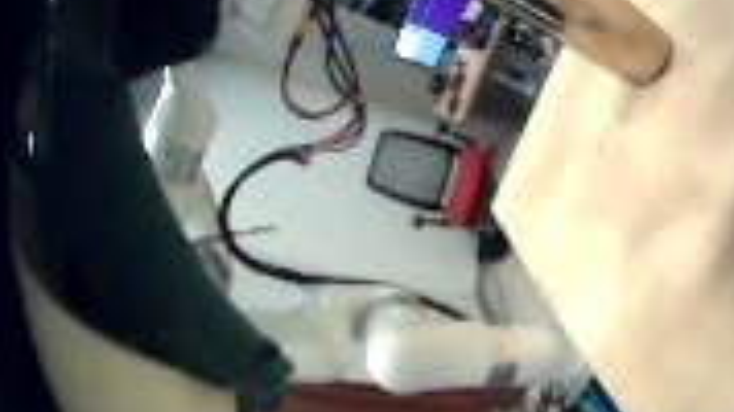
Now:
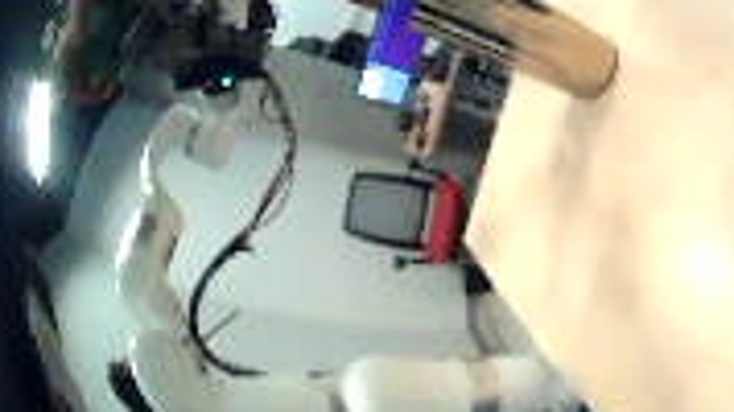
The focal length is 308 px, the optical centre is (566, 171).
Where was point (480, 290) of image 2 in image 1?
[492, 257]
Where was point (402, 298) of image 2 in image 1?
[416, 257]
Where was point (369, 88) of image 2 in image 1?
[404, 47]
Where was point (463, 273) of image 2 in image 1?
[477, 240]
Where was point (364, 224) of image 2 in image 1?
[387, 181]
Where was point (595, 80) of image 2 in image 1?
[647, 68]
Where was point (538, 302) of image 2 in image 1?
[561, 277]
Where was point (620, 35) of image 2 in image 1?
[675, 26]
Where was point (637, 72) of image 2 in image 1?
[688, 66]
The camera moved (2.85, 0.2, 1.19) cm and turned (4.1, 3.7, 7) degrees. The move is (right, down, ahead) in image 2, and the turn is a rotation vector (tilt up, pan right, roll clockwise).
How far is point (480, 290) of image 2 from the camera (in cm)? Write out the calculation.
In image 1: (492, 257)
Lens distortion: small
Without the rotation = (492, 257) rotated by (-4.1, -3.7, -7) degrees = (482, 293)
Shift in y = 293 - 290 = 3 px, too small to triangulate
Depth by eye ≈ 201.3 cm
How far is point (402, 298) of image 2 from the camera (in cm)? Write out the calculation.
In image 1: (416, 257)
Lens distortion: too large to triangulate
Depth by eye ≈ 178.4 cm
